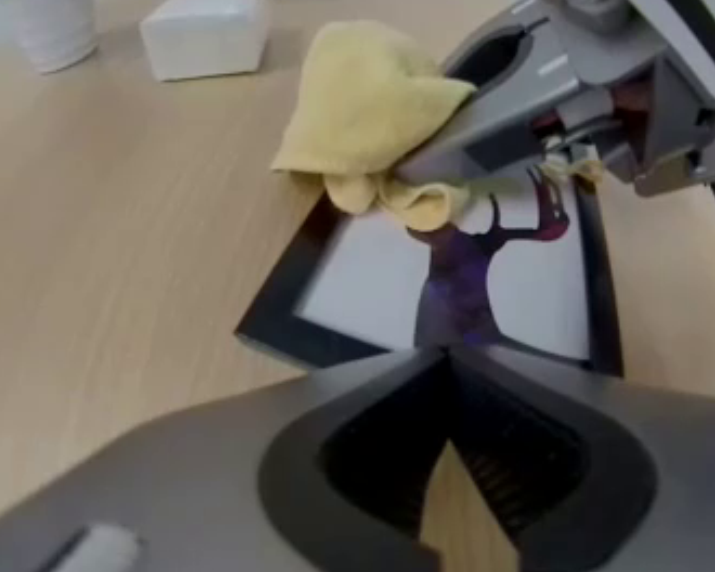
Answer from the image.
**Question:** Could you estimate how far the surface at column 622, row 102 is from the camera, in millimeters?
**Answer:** Roughly 79 mm from the viewpoint.

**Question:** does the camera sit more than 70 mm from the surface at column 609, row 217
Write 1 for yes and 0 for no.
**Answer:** 1

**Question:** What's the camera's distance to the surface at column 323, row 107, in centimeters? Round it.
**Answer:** Depth: 13 cm.

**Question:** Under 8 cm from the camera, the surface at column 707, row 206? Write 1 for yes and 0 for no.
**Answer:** 0

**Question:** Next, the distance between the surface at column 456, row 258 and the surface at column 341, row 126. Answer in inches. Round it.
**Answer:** approx 3 in

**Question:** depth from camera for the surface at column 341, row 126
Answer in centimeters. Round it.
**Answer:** It's 13 cm away.

